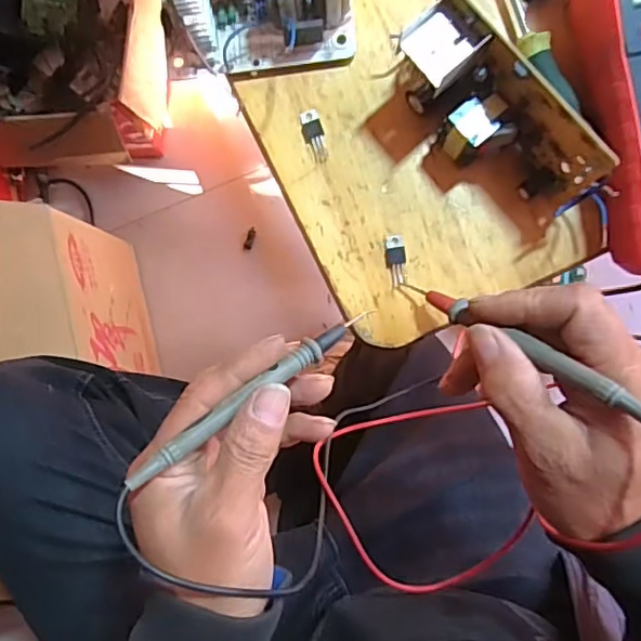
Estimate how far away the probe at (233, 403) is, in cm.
28.7
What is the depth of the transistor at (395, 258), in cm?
34.4
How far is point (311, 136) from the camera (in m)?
0.348
